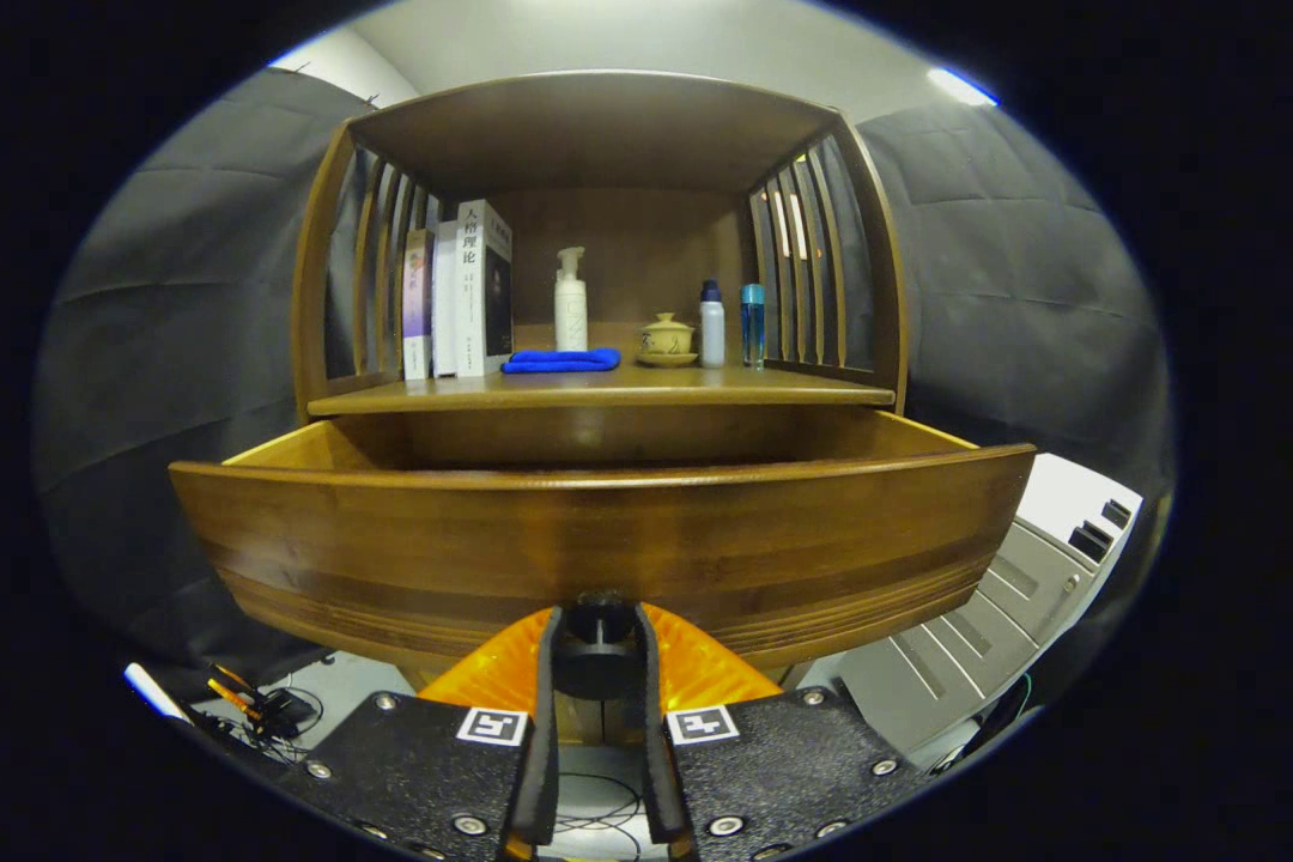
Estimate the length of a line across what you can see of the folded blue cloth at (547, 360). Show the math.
True size ≈ 14.1 cm
Edge pixels: (506, 362), (619, 359)
Size in the image = √((619 - 506)² + (362 - 359)²) = 113 px
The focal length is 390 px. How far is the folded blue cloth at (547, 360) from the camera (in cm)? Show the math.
Depth = focal length × true size / size in the image = 390 × 14.1 / 113 = 48.7 cm
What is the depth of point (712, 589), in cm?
14.9
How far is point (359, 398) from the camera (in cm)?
29.7
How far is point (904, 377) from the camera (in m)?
0.257
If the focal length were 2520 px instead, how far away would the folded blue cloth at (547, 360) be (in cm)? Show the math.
Depth = focal length × true size / size in the image = 2520 × 14.1 / 113 = 314.4 cm
